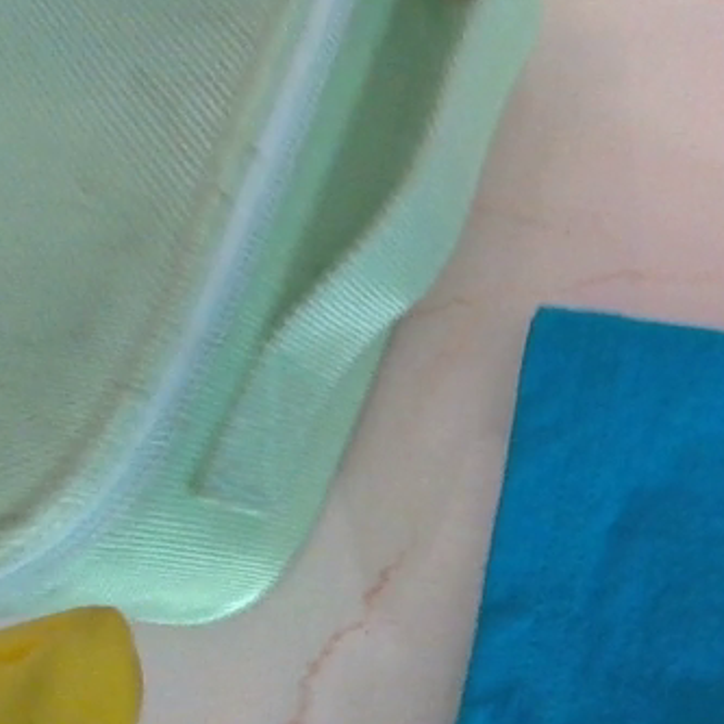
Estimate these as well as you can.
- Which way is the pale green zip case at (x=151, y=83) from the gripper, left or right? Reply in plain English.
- Confirmed: left.
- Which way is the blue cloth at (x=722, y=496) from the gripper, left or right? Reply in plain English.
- Confirmed: right.
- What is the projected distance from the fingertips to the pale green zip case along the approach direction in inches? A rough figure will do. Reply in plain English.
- 3 in more.
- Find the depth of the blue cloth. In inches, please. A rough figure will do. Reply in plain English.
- 7 in.
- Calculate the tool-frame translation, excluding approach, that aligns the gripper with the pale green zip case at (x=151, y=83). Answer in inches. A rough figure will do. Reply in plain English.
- Move 2 in to the left and 2 in up.
